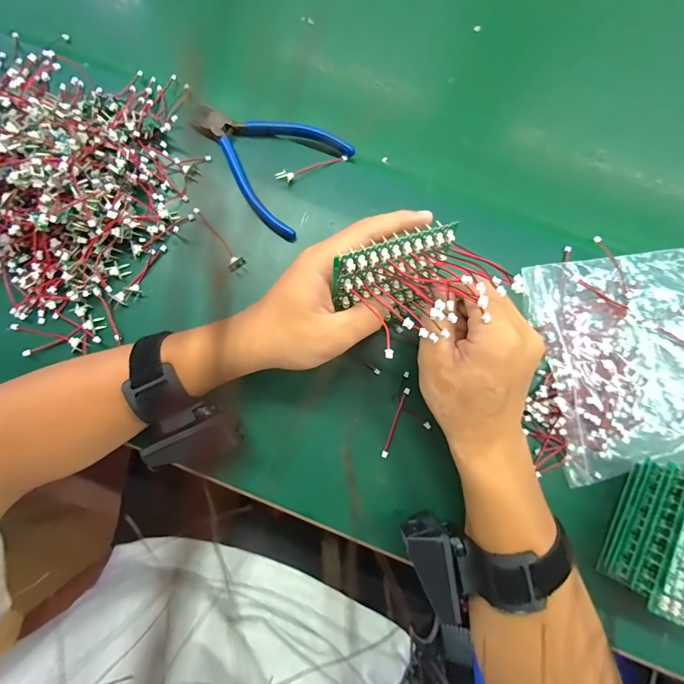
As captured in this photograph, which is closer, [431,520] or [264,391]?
[431,520]

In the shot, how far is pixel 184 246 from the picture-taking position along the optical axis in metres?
0.33

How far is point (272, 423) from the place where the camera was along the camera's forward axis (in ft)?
0.99

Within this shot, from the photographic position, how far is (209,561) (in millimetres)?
433

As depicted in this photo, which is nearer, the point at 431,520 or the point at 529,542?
the point at 529,542

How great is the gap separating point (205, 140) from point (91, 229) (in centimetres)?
12.7

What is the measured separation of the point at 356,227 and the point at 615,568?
30.5 cm

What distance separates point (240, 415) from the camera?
0.29 m

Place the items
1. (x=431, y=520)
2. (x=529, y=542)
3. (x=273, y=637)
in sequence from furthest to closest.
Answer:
(x=273, y=637)
(x=431, y=520)
(x=529, y=542)

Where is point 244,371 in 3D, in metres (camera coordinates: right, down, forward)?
(-0.066, 0.020, 0.251)

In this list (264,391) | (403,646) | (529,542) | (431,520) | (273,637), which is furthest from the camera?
(403,646)

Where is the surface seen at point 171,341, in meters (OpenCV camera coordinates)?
(-0.117, -0.001, 0.253)

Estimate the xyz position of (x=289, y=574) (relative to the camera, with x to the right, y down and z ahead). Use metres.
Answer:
(-0.060, 0.263, 0.432)

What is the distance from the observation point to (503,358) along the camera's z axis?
22.1cm

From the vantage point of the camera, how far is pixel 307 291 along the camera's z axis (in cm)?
22.9

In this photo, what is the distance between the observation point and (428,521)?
26.9cm

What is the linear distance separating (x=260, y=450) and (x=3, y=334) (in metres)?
0.24

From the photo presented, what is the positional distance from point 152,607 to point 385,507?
0.22m

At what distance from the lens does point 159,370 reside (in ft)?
0.78

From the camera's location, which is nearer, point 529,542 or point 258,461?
point 529,542

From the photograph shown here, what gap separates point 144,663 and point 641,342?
0.47m

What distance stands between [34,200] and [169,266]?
10.2cm

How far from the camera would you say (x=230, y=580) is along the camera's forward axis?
0.42 meters
